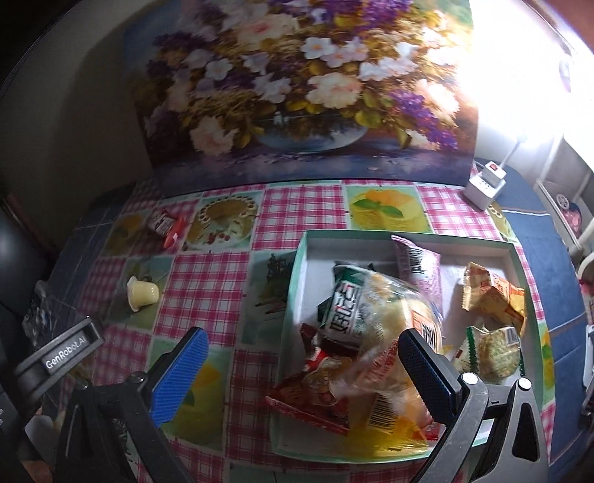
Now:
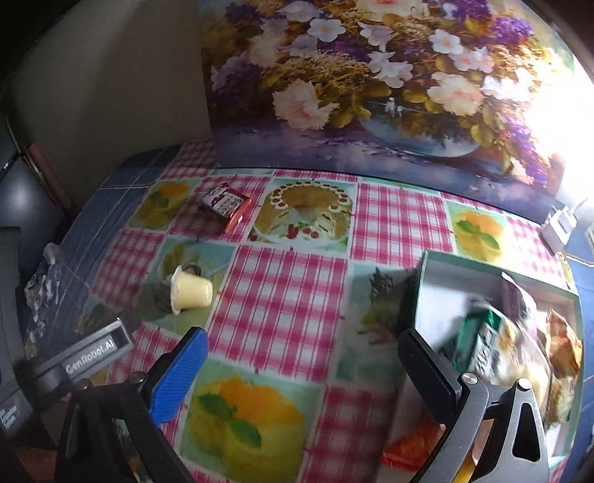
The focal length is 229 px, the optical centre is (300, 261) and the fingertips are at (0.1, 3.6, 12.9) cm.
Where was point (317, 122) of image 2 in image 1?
[225, 148]
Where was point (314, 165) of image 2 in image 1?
[231, 182]
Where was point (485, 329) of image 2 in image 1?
[344, 285]
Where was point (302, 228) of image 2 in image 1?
[218, 234]
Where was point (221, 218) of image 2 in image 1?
[163, 237]
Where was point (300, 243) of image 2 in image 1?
[216, 246]
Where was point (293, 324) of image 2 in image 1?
[210, 306]
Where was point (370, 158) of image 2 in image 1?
[272, 167]
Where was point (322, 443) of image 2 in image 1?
[236, 396]
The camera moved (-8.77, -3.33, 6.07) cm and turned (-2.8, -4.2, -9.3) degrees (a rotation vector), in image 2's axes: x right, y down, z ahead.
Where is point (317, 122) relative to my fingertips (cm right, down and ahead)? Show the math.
Match in image 1: (225, 148)
Lens distortion: too large to triangulate
Estimated depth: about 26.0 cm
Right of the camera: about 2.2 cm
Down from the camera: about -18.3 cm
From the fingertips = (right, down, depth) - fingertips = (2.2, -18.3, 26.0) - (0.1, 3.6, 12.9) = (2.1, -21.9, 13.1) cm
If I closed now, would that point be between the fingertips? no
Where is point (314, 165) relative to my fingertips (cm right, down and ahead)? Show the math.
Match in image 1: (231, 182)
Lens distortion: too large to triangulate
Estimated depth: about 30.6 cm
Right of the camera: about 1.9 cm
Down from the camera: about -13.7 cm
From the fingertips = (right, down, depth) - fingertips = (1.9, -13.7, 30.6) - (0.1, 3.6, 12.9) = (1.8, -17.3, 17.7) cm
If I closed now, would that point be between the fingertips? no
